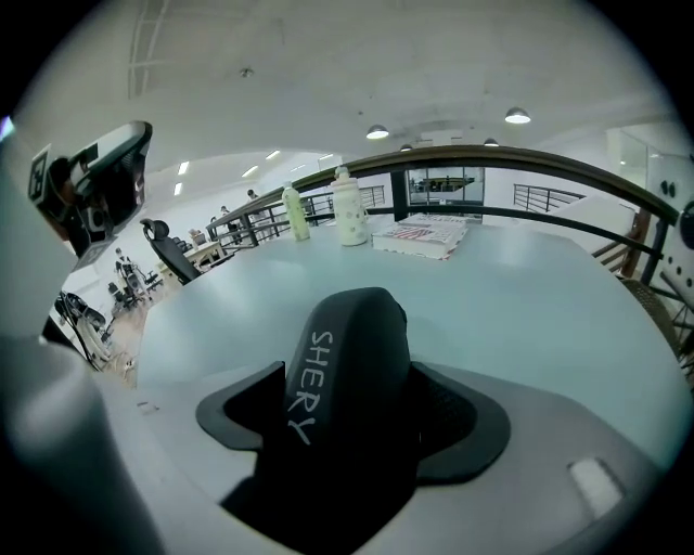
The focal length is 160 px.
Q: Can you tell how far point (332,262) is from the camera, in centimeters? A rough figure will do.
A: I'd say 36 centimeters.
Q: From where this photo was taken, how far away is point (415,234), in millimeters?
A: About 328 millimeters.
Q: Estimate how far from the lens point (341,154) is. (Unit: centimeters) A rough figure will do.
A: Around 456 centimeters.
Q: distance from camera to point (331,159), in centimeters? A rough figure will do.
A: It's roughly 493 centimeters from the lens.
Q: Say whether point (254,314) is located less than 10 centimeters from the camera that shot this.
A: No
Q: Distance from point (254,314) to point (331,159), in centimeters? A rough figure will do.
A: About 634 centimeters apart.
